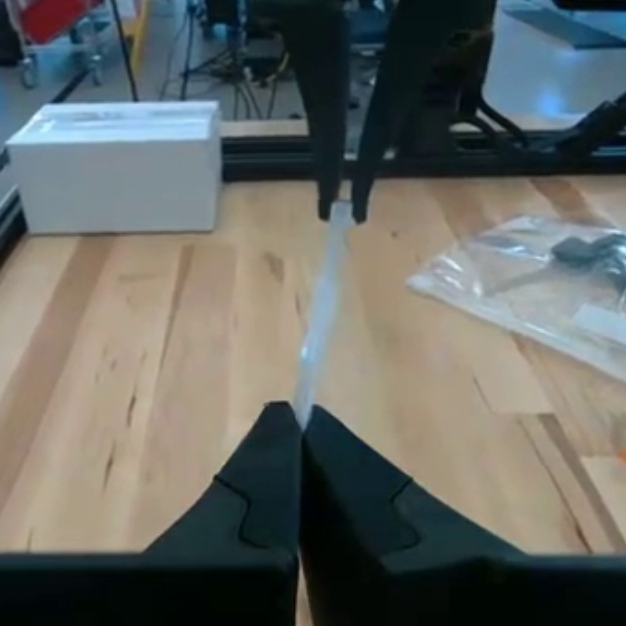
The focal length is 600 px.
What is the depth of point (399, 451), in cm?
30.3
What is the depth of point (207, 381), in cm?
35.1
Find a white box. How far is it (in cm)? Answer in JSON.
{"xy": [115, 161], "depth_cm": 46.5}
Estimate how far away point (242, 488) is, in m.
0.071
